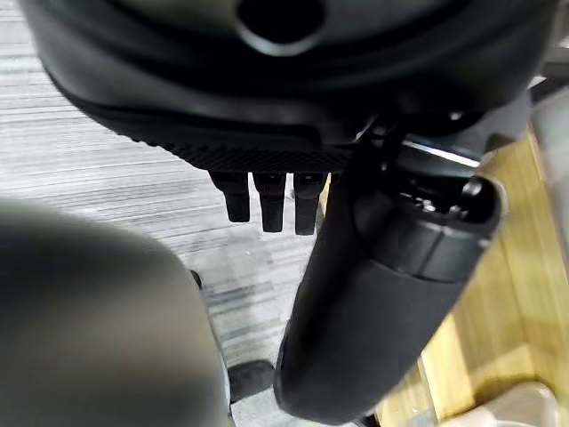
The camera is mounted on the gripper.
How far from the camera would you say the point at (221, 157) is (mm)? Digits only.
=> 83
How far from the camera would you say the point at (40, 337) is (mm)? Digits only.
=> 69
How far from the camera would you say the point at (190, 250) is (mm)? Digits only.
=> 558
How far from the camera would you say the point at (315, 154) is (mm)? Digits only.
=> 74
